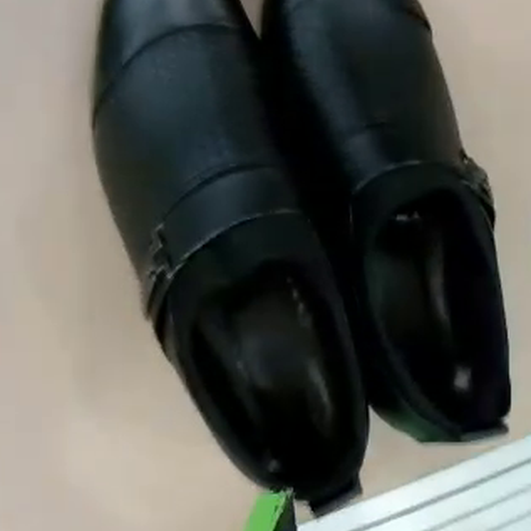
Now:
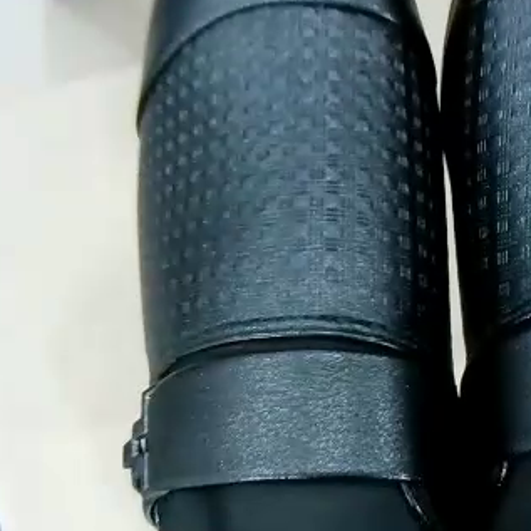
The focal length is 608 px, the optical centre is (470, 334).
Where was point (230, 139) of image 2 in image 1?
moved
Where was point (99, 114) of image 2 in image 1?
out of view
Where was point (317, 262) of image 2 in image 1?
moved
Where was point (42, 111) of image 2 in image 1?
out of view
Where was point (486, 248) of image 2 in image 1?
moved
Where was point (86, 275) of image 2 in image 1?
out of view
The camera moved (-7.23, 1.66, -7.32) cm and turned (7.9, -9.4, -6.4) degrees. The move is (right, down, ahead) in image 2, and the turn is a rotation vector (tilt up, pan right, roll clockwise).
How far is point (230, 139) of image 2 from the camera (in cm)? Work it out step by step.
In image 1: it moved, so can't triangulate
Depth by eye: about 10.6 cm
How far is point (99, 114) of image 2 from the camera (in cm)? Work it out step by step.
In image 1: out of view, so can't triangulate
Depth by eye: about 30.5 cm
